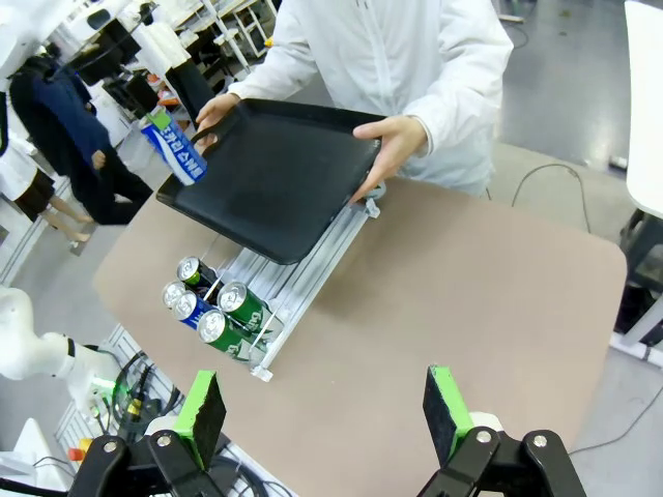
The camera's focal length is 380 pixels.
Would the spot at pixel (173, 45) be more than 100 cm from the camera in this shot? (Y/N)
Y

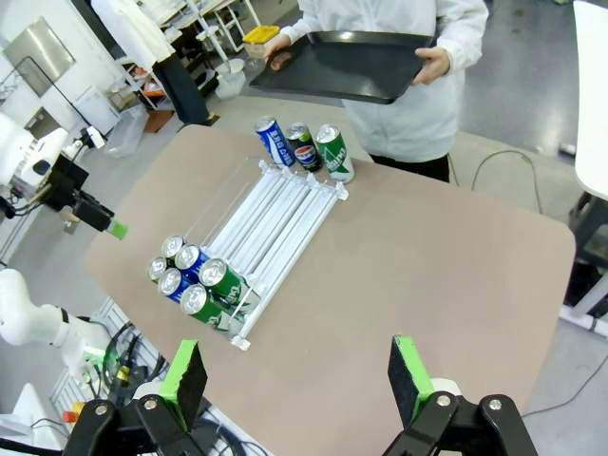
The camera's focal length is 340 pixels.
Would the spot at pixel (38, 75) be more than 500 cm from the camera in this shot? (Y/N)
N

